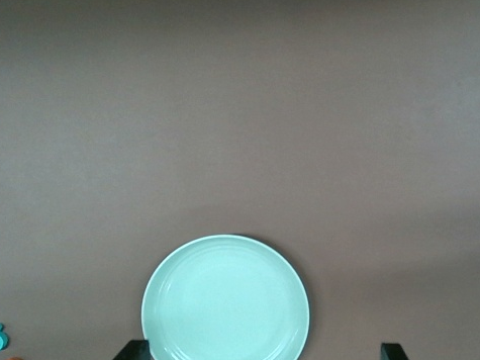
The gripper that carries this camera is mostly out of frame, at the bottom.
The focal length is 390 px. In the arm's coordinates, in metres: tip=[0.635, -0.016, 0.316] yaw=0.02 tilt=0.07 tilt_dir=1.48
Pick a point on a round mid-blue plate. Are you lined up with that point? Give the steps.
Round mid-blue plate: pixel (225, 310)
Going straight down, the gripper lands at: (281, 244)
Gap right in the picture ≈ -0.071 m
Gap up in the picture ≈ -0.082 m
Picture right, in the arm's axes = (cos(yaw), sin(yaw)) = (cos(0.02), sin(0.02)) = (1.000, 0.020)
Picture up, in the arm's axes = (-sin(yaw), cos(yaw)) = (-0.020, 1.000)
Move = gap right * picture right + gap up * picture up = -0.071 * (1.000, 0.020) + (-0.082) * (-0.020, 1.000) = (-0.069, -0.083) m
New position = tip + move = (0.635, -0.016) + (-0.069, -0.083) = (0.566, -0.099) m
Length of the move = sqrt((-0.069)^2 + (-0.083)^2) = 0.108 m
Lined up (within 0.02 m)? 0.108 >= 0.02, so no
